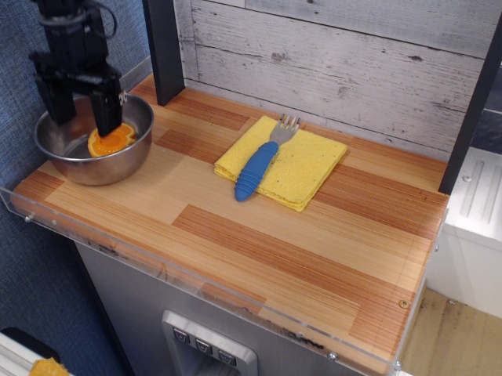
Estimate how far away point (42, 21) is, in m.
0.39
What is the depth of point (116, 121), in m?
0.47
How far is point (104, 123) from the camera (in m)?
0.44
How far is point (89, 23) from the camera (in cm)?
41.7
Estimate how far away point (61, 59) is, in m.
0.42
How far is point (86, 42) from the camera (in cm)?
42.1
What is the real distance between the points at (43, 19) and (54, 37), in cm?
1.8
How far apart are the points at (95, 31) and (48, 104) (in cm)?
8.8
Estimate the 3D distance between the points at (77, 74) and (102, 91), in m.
0.03
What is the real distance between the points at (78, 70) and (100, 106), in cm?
3.5
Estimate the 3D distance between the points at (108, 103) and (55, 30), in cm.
7.3
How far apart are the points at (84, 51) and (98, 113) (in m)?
0.06
